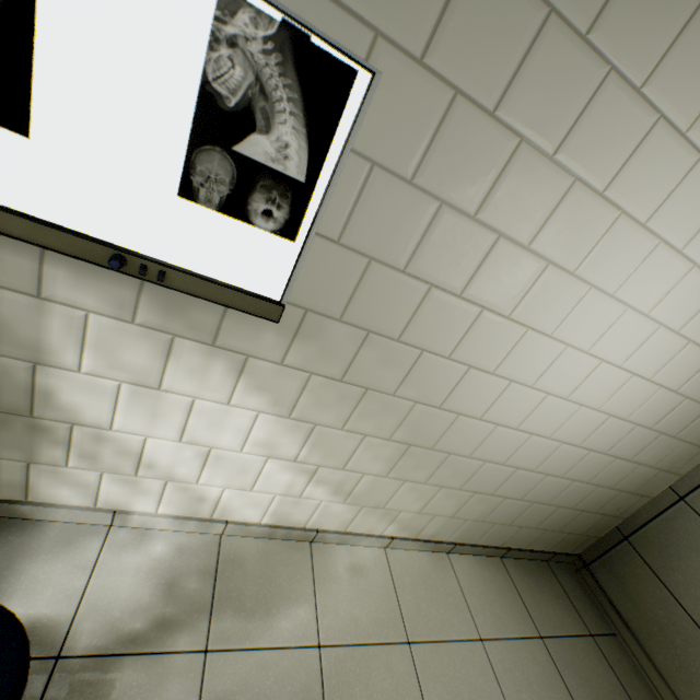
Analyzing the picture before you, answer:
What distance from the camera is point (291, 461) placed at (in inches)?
64.1

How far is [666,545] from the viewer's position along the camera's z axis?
2.38 m

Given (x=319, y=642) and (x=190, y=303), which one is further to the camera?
(x=319, y=642)

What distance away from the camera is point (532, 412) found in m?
1.75

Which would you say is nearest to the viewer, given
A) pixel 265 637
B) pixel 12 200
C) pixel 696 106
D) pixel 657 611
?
pixel 12 200

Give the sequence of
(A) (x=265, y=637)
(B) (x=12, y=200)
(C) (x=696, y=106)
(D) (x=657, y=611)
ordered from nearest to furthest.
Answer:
(B) (x=12, y=200)
(C) (x=696, y=106)
(A) (x=265, y=637)
(D) (x=657, y=611)

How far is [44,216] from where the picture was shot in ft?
2.78

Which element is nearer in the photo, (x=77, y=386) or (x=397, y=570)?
(x=77, y=386)

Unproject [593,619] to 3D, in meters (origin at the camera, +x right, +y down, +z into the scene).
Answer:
(1.72, 1.91, 2.48)

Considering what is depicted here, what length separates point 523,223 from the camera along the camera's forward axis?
118cm

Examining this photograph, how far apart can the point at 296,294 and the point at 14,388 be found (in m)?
1.01

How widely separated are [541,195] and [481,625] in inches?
91.1

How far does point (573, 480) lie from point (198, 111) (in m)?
2.61

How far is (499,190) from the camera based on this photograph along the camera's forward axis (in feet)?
3.63

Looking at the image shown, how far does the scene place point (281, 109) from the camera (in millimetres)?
814

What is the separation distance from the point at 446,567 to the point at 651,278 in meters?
2.00

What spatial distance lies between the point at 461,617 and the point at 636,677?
1.32 metres

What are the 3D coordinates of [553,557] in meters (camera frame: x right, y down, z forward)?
(1.60, 1.62, 2.74)

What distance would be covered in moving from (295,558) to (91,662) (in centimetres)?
90

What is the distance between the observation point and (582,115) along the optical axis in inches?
40.5

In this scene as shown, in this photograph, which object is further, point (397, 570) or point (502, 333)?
point (397, 570)

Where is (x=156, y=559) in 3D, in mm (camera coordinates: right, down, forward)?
(-881, 956, 1598)

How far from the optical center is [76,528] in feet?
5.10
